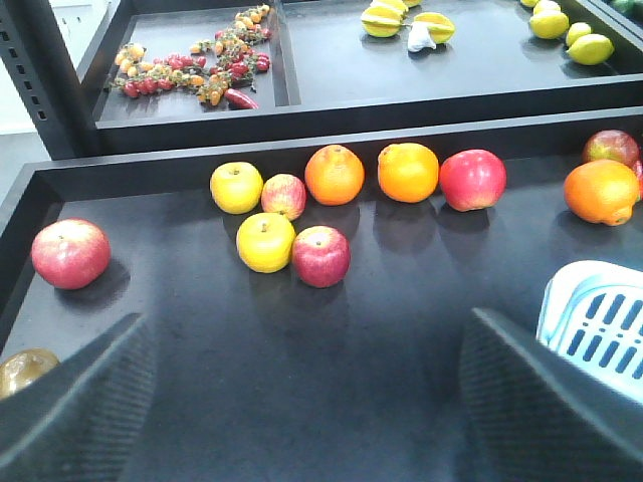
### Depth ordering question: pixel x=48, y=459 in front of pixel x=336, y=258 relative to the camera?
yes

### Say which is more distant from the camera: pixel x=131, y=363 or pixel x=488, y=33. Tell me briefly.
Pixel x=488, y=33 is the more distant one.

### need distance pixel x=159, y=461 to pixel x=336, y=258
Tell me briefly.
That's roughly 292 mm.

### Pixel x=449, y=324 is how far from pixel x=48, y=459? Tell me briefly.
Looks like 587 mm.

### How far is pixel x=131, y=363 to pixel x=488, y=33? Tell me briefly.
Somewhere around 1282 mm.

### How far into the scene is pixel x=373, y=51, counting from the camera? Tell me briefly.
Roughly 1165 mm.

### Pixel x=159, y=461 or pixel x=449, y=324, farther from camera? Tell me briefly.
That would be pixel x=449, y=324.

